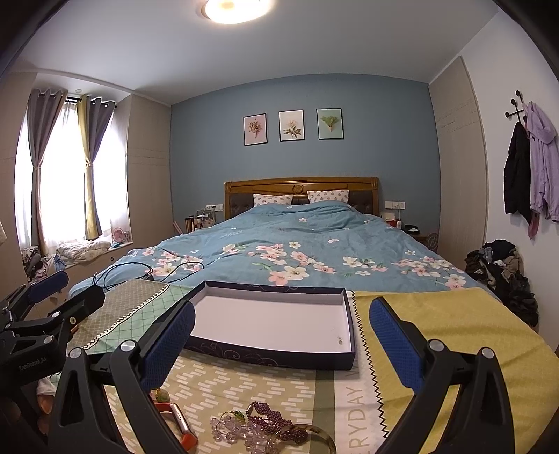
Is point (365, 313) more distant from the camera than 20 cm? yes
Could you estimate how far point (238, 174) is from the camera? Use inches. It's about 100.1 in away.
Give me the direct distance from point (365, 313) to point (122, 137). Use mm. Somewhere around 2925 mm.
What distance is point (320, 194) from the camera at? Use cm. Maybe 217.1 cm.
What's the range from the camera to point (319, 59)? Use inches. About 66.8 in.
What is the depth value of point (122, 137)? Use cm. Its depth is about 185.5 cm.
